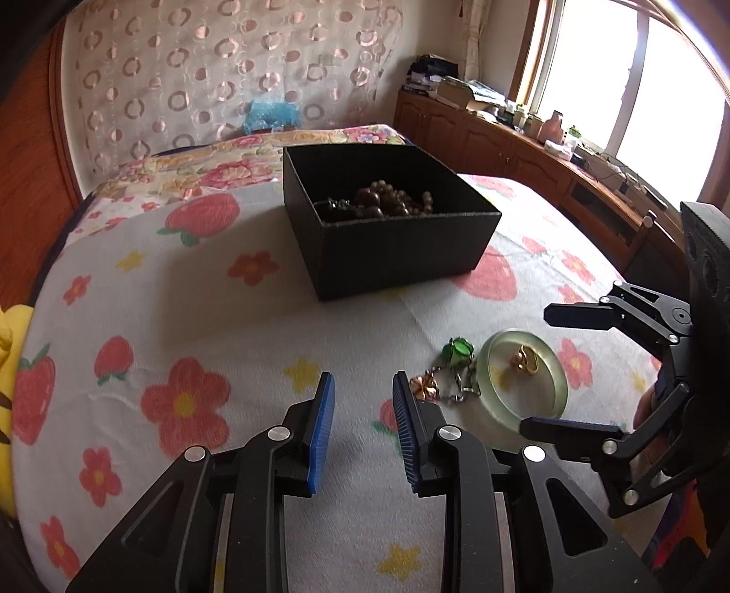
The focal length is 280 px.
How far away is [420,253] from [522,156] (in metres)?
1.411

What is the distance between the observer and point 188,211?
0.720ft

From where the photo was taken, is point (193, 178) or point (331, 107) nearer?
point (193, 178)

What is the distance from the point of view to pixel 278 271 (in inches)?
7.27

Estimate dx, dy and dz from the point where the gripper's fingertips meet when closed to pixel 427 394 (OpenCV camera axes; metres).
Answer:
(0.033, 0.009, 0.009)

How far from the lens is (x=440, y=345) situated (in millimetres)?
164

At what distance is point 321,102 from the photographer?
5.152 ft

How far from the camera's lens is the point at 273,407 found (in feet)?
0.416

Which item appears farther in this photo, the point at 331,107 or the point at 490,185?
the point at 331,107

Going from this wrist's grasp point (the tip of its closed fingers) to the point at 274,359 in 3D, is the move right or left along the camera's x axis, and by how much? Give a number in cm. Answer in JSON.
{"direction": "left", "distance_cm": 4.8}

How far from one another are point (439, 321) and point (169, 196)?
0.970m

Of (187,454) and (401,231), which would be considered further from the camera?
(401,231)

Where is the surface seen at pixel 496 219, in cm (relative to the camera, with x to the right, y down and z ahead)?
(9.0, -6.2, 17.1)

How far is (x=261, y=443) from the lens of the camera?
70 mm

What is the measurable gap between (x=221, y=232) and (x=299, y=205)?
0.274 ft

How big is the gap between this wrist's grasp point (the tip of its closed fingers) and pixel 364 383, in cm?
1.2

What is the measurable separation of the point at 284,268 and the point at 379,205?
0.081 meters

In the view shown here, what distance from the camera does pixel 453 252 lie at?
0.592 ft

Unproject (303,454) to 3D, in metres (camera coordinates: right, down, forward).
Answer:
(-0.018, 0.041, 0.072)

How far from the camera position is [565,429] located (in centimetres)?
9.6

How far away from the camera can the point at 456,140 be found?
1.442 m

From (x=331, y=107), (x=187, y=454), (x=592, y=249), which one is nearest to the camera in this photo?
(x=187, y=454)

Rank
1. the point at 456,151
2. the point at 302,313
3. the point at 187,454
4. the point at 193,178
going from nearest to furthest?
the point at 187,454
the point at 302,313
the point at 193,178
the point at 456,151

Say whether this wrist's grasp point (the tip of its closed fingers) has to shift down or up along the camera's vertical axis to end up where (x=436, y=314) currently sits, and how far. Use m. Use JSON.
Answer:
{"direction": "up", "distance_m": 0.032}

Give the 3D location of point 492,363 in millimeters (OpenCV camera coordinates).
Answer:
(79, 33, 160)

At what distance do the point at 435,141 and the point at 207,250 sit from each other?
1.891 metres
